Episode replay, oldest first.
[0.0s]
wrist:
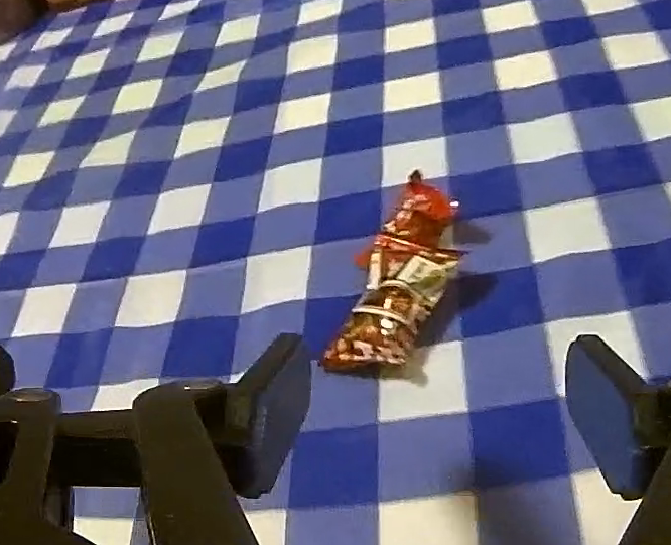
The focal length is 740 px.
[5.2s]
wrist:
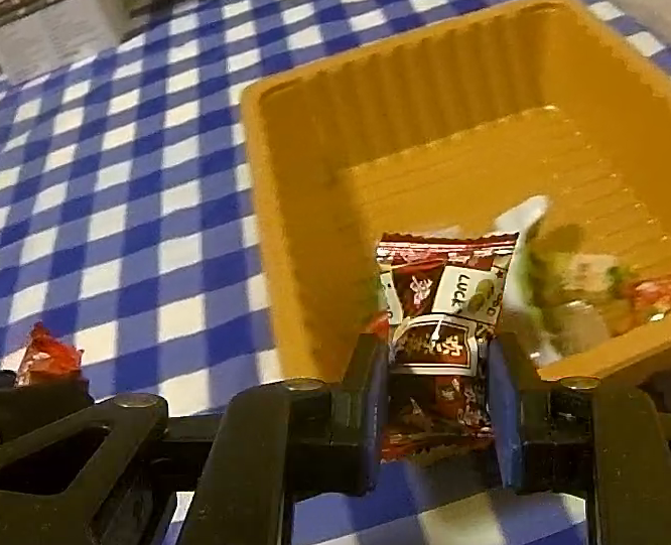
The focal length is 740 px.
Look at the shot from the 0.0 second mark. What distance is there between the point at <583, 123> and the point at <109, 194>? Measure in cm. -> 23.0
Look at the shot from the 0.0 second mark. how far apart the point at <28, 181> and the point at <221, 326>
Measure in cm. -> 18.5
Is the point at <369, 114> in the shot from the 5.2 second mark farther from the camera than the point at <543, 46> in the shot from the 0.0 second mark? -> yes
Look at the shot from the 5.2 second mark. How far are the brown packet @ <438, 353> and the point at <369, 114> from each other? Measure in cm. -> 33.4
